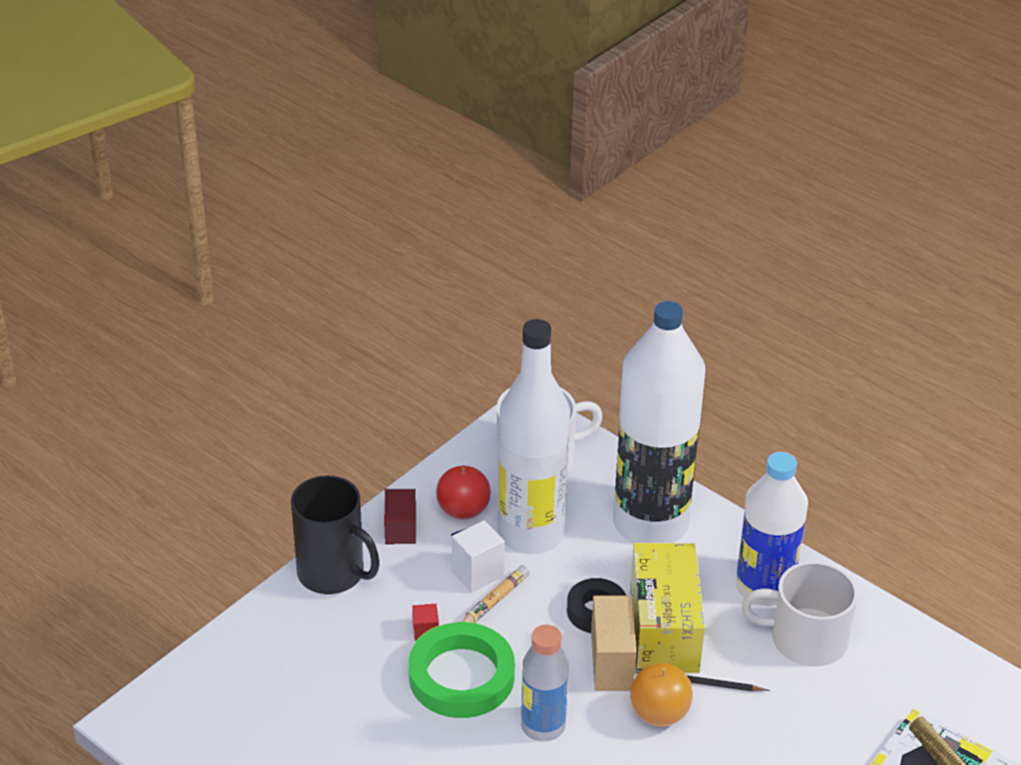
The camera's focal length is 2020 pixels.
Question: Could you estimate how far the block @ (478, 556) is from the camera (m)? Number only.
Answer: 2.20

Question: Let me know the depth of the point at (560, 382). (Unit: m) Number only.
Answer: 3.41

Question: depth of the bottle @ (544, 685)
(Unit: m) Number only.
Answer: 2.02

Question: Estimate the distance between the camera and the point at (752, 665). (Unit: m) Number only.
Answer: 2.16

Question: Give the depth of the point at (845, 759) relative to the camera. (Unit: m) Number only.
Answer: 2.06

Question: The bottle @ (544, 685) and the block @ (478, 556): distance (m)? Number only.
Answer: 0.22

